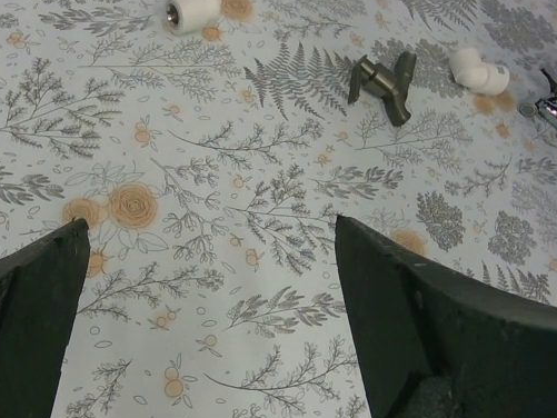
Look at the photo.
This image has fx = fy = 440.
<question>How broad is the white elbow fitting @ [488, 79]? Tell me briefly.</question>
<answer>The width of the white elbow fitting @ [488, 79] is 3.4 cm.</answer>
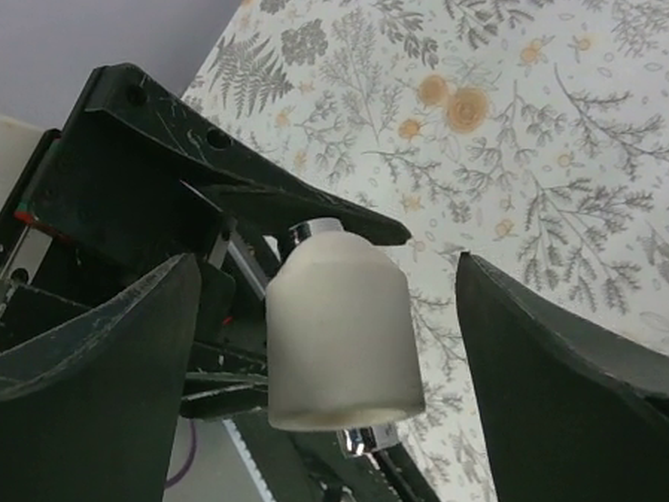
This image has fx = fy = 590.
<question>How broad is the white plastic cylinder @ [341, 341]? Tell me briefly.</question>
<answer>The width of the white plastic cylinder @ [341, 341] is 3.3 cm.</answer>
